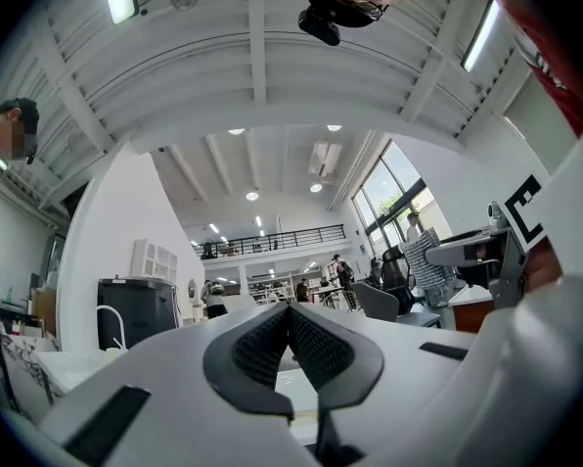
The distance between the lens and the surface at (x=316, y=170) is 4.97 metres.
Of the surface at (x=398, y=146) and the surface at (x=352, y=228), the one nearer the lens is the surface at (x=398, y=146).
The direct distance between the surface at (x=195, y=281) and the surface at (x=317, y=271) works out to 4.77 metres.
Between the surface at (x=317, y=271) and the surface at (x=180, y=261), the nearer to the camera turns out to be the surface at (x=180, y=261).
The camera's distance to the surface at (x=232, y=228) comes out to 6.02 metres.
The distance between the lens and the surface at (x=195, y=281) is 3.28 metres.
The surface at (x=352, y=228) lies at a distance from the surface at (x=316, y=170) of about 2.80 metres.
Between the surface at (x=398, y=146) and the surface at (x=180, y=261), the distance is 5.97 metres.
